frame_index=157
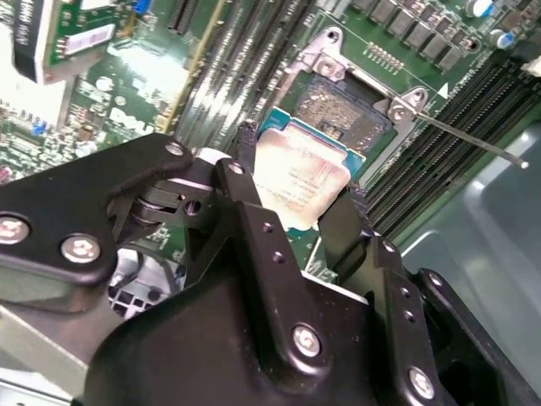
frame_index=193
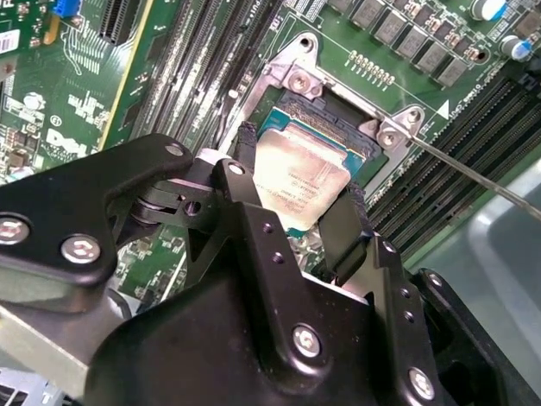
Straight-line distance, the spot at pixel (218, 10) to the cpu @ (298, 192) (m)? 0.078 metres
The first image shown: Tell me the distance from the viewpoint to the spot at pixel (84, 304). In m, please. 0.060 metres
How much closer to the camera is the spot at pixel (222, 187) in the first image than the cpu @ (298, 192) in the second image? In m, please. 0.049 metres
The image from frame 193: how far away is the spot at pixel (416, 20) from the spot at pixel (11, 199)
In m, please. 0.139 metres
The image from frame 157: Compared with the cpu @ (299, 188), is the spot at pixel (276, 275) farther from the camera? no
